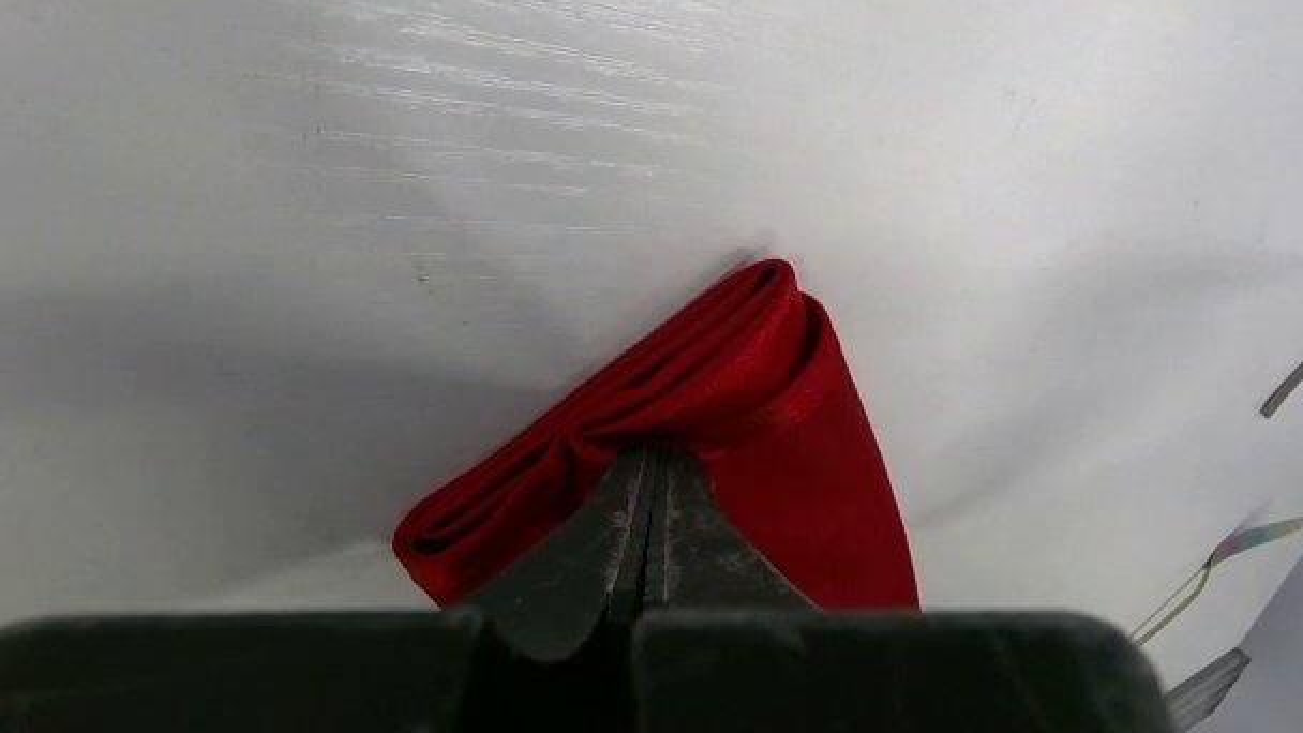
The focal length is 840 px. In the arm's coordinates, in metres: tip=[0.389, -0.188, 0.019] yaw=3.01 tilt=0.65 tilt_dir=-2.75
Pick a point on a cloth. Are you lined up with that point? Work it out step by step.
Cloth: pixel (740, 382)
Spot straight below the gripper: (634, 434)
Error right in the image ~ 0.014 m
Error up in the image ~ 0.014 m
Image right, in the arm's axes = (cos(yaw), sin(yaw)) = (cos(3.01), sin(3.01)) = (-0.991, 0.131)
Image up, in the arm's axes = (-sin(yaw), cos(yaw)) = (-0.131, -0.991)
Move = error right * image right + error up * image up = 0.014 * (-0.991, 0.131) + 0.014 * (-0.131, -0.991) = (-0.016, -0.012) m
New position = tip + move = (0.389, -0.188) + (-0.016, -0.012) = (0.373, -0.200) m
Distance to move = sqrt((-0.016)**2 + (-0.012)**2) = 0.02000 m
Lined up (within 0.02 m)? 0.02000 >= 0.02, so no
